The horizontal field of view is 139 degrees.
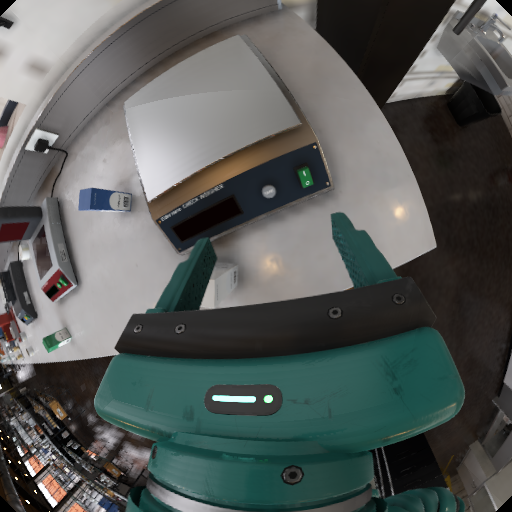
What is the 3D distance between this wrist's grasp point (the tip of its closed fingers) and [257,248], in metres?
0.192

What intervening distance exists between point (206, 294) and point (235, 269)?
0.314ft

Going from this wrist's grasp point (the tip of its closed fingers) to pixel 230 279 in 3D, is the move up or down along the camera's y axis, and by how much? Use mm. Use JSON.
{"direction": "down", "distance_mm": 49}

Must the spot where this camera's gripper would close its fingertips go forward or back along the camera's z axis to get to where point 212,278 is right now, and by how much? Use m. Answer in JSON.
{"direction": "forward", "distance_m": 0.097}

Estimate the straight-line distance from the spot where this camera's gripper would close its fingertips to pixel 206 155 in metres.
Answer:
0.183

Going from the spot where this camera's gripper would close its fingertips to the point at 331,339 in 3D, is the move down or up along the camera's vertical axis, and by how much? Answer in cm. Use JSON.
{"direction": "down", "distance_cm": 3.6}

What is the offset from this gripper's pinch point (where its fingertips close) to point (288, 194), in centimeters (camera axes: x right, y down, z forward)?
(3.7, -7.5, 14.4)

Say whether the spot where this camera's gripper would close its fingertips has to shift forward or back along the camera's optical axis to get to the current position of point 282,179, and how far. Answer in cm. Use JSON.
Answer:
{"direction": "forward", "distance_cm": 13.1}

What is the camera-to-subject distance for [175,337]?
6.4 centimetres

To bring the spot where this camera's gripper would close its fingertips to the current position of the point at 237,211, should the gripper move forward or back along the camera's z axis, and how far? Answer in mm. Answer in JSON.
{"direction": "forward", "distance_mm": 154}

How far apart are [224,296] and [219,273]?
0.116 ft

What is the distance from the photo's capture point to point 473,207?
3.108ft

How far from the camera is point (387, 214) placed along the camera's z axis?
11.72 inches

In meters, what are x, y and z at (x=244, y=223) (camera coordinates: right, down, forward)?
(-0.018, -0.050, 0.320)

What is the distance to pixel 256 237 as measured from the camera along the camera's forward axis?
342 millimetres

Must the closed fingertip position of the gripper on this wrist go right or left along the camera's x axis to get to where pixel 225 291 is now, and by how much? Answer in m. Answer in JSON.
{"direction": "left", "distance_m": 0.053}

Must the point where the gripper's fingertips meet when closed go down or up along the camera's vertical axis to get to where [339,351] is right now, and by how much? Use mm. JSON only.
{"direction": "down", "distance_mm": 38}

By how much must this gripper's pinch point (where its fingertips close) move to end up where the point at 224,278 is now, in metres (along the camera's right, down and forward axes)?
(-0.053, 0.044, 0.133)

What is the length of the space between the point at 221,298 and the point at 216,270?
0.042 meters

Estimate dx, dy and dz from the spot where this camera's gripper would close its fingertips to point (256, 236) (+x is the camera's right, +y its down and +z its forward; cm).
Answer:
(-1.0, -1.8, 19.0)
